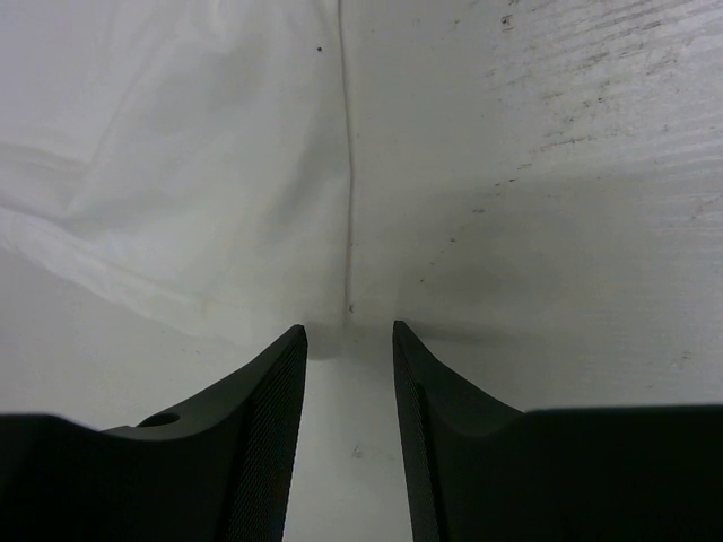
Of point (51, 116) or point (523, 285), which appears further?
point (51, 116)

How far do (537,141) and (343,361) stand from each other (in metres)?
0.100

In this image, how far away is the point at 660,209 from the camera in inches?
4.21

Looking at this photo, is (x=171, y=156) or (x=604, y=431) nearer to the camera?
(x=604, y=431)

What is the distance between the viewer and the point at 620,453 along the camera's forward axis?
3.1 cm

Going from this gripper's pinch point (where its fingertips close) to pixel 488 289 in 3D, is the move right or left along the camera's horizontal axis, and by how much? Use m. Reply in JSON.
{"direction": "right", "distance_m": 0.042}

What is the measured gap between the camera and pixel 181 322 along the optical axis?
0.210 metres

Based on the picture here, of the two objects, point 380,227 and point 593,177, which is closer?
point 593,177

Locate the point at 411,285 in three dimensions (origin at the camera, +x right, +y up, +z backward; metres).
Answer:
(0.016, -0.003, -0.145)

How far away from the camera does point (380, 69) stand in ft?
0.431

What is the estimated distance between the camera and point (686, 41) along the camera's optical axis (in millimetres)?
97

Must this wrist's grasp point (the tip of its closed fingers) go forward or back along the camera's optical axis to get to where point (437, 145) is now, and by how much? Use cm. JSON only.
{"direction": "back", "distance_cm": 2.0}

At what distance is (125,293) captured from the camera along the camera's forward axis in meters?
0.225

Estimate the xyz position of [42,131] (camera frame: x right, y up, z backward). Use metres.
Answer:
(-0.163, 0.073, -0.223)

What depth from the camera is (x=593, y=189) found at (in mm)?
113

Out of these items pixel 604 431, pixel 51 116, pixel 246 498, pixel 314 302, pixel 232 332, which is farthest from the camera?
pixel 51 116

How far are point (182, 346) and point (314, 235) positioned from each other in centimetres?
10.2

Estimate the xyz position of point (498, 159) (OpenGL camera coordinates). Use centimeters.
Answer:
(3.7, 3.2, -12.2)

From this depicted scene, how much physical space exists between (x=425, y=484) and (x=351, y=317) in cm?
8.8

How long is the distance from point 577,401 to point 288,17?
0.148 meters

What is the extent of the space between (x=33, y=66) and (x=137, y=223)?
0.094 m

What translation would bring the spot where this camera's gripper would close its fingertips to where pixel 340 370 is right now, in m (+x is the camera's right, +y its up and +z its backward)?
(-0.004, -0.017, -0.020)

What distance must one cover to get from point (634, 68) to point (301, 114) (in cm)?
9.6

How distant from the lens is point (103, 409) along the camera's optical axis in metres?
0.271

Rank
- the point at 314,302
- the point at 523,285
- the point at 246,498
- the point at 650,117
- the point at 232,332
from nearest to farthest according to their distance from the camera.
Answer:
1. the point at 246,498
2. the point at 650,117
3. the point at 523,285
4. the point at 314,302
5. the point at 232,332

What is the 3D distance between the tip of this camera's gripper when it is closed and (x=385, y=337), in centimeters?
1.5

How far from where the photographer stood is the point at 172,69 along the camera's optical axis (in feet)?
0.559
